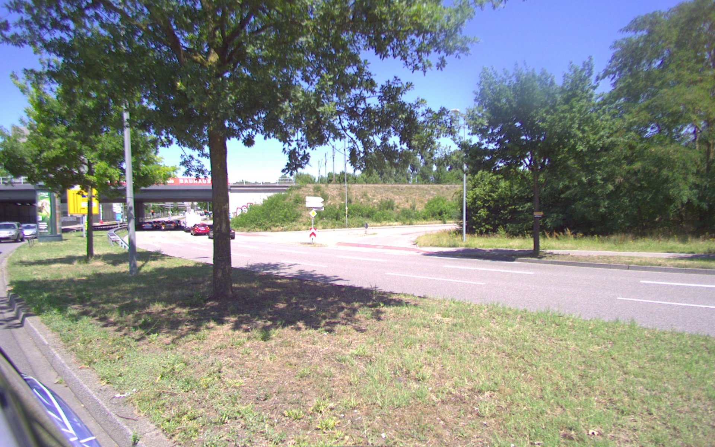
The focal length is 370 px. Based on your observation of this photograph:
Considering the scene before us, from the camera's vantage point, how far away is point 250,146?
647 cm

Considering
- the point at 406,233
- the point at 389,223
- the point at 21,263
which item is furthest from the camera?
the point at 389,223

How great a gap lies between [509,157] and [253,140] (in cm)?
1428

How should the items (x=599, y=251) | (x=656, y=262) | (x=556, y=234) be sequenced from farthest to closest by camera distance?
1. (x=556, y=234)
2. (x=599, y=251)
3. (x=656, y=262)

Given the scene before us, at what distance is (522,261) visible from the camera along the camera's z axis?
15.8 meters

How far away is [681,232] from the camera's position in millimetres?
20891

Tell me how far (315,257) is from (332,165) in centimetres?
5478

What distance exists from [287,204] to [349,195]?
35.3 ft

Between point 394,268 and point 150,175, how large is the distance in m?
9.54

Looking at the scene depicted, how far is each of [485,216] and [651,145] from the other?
11.1 m

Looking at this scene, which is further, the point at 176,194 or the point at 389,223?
the point at 176,194

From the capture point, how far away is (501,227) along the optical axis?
27.4 metres

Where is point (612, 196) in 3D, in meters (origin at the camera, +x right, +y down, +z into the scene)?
(15.27, -1.49, 21.79)

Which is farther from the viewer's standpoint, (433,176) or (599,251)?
(433,176)

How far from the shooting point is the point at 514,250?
65.7 ft

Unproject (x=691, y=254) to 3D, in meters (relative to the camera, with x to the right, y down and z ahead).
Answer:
(13.30, 1.24, 14.57)

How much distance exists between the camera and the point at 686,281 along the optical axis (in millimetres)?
9730

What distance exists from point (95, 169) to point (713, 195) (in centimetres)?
2830

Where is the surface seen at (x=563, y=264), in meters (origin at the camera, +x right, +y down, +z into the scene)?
(8.19, 1.59, 14.36)

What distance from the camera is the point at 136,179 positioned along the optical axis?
528 inches

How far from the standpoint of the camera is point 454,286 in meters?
8.99

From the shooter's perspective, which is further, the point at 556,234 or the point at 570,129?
the point at 556,234

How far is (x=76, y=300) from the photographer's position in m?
6.79
